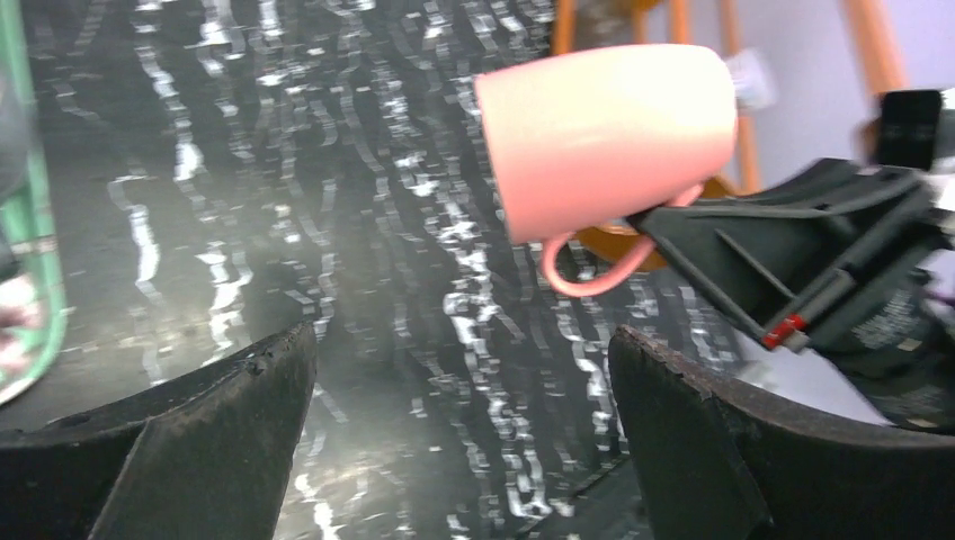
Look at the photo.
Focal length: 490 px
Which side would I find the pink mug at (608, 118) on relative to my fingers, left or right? right
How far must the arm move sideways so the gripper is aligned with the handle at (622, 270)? right: 0.081m
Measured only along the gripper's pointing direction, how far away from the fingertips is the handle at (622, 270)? 0.078m
